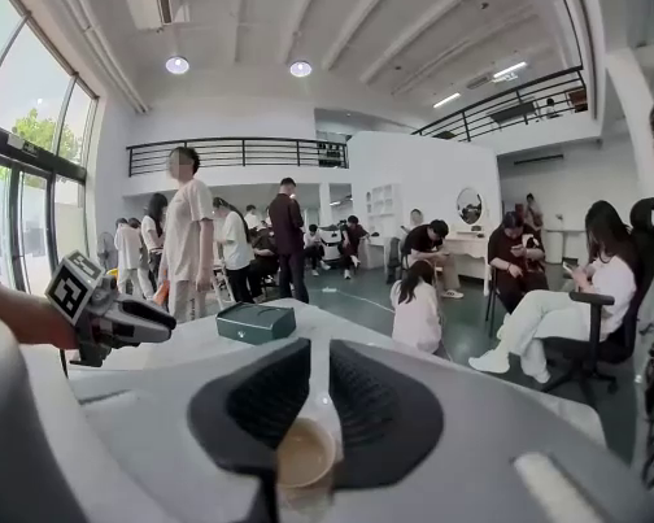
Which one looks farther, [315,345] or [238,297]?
[238,297]

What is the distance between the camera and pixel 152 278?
9.871 feet

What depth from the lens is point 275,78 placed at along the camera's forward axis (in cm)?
428.7

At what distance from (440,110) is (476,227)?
6.869m

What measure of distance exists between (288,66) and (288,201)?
5.602 metres

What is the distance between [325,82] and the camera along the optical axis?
191.91 inches

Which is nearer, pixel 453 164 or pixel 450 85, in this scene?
pixel 453 164

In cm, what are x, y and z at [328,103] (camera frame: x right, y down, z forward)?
(10.0, -504.9, 509.4)

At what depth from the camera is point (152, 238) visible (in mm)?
1688

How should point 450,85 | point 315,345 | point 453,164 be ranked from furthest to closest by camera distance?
point 450,85 → point 453,164 → point 315,345

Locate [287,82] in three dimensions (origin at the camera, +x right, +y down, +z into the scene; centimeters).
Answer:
(-117.2, -540.0, 444.5)

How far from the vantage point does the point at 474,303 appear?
2235 millimetres

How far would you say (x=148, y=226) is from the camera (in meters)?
1.639

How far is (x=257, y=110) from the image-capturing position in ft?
14.151

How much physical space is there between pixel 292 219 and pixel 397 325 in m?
1.641

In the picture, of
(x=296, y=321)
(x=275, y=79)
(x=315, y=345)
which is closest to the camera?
(x=315, y=345)

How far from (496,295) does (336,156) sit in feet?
19.081

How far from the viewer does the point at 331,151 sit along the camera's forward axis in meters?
5.661

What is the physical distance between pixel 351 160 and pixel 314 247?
9.762ft

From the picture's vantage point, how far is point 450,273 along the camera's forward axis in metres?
2.457

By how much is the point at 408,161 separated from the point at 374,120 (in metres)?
4.034

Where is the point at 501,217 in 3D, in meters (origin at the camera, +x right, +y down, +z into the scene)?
(2.631, -0.601, 2.334)

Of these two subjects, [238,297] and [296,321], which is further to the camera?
[238,297]
